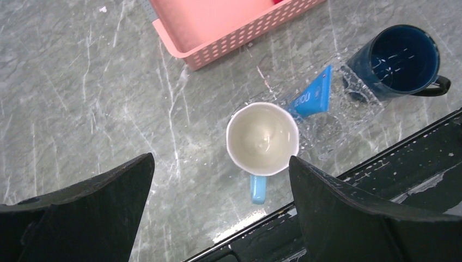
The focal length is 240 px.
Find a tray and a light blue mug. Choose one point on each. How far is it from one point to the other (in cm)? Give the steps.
Tray: at (204, 27), depth ≈ 39.2 cm
Light blue mug: at (262, 130), depth ≈ 35.4 cm
Offset across the image ≈ 19.5 cm
Depth offset = 39.2 − 35.4 = 3.8 cm
Straight-line distance = √(offset across the image² + depth offset²) = √(19.5² + 3.8²) = 19.9 cm
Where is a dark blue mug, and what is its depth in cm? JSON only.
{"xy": [395, 63], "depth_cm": 35.3}
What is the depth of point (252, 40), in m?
0.390
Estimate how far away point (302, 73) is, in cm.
38.4
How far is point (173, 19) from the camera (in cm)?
39.4
